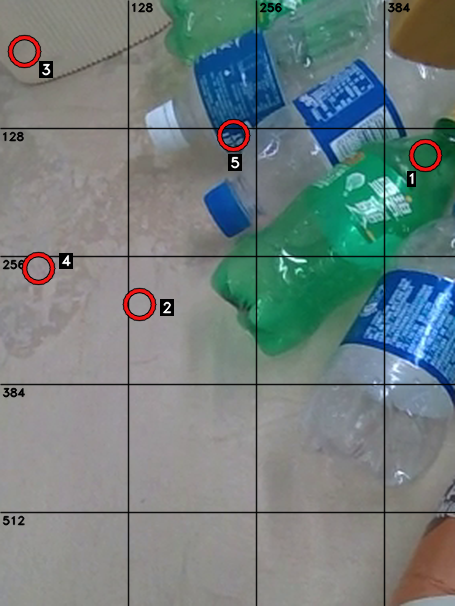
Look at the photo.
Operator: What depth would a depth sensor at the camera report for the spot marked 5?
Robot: about 406 millimetres
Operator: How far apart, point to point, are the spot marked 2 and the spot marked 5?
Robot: about 121 millimetres
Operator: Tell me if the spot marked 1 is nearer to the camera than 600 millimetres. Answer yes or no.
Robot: yes
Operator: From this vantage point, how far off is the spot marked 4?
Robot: about 461 millimetres
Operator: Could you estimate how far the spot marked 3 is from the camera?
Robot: about 557 millimetres
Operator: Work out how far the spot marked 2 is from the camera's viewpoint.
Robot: about 403 millimetres
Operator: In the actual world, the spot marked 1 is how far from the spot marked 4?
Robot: about 279 millimetres
